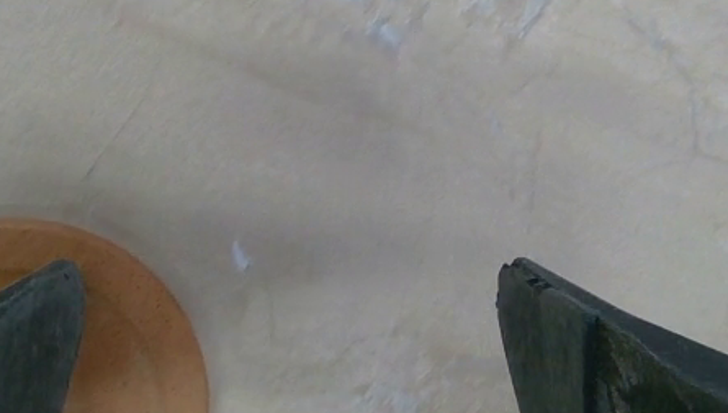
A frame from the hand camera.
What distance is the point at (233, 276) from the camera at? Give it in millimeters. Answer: about 173 mm
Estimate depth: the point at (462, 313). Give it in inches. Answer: about 8.1 in
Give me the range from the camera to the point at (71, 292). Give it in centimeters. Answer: about 13.6 cm
